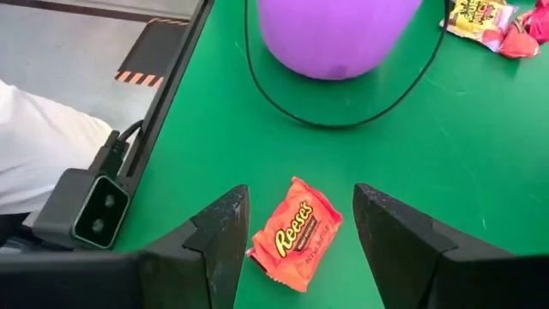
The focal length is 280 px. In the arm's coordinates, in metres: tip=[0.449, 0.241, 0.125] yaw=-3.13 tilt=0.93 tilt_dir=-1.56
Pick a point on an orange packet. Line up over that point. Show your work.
Orange packet: pixel (292, 241)
Spot straight below the gripper: (287, 257)
Gap right in the image ≈ 0.004 m
Gap up in the image ≈ 0.011 m
Image right, in the arm's axes = (cos(yaw), sin(yaw)) = (cos(-3.13), sin(-3.13)) = (-1.000, -0.012)
Image up, in the arm's axes = (-sin(yaw), cos(yaw)) = (0.012, -1.000)
Move = gap right × image right + gap up × image up = 0.004 × (-1.000, -0.012) + 0.011 × (0.012, -1.000) = (-0.004, -0.011) m
Goal = tip + move = (0.449, 0.241) + (-0.004, -0.011) = (0.445, 0.230) m
Length of the move = √((-0.004)² + (-0.011)²) = 0.012 m
Lined up before the move (within 0.02 m)? 0.012 < 0.02, so yes
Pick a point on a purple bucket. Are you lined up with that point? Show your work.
Purple bucket: pixel (330, 38)
Spot straight below the gripper: (287, 257)
Gap right in the image ≈ 0.038 m
Gap up in the image ≈ 0.167 m
Image right, in the arm's axes = (cos(yaw), sin(yaw)) = (cos(-3.13), sin(-3.13)) = (-1.000, -0.012)
Image up, in the arm's axes = (-sin(yaw), cos(yaw)) = (0.012, -1.000)
Move = gap right × image right + gap up × image up = 0.038 × (-1.000, -0.012) + 0.167 × (0.012, -1.000) = (-0.036, -0.167) m
Goal = tip + move = (0.449, 0.241) + (-0.036, -0.167) = (0.413, 0.074) m
Length of the move = √((-0.036)² + (-0.167)²) = 0.171 m
Lined up (within 0.02 m)? 0.171 ≥ 0.02, so no
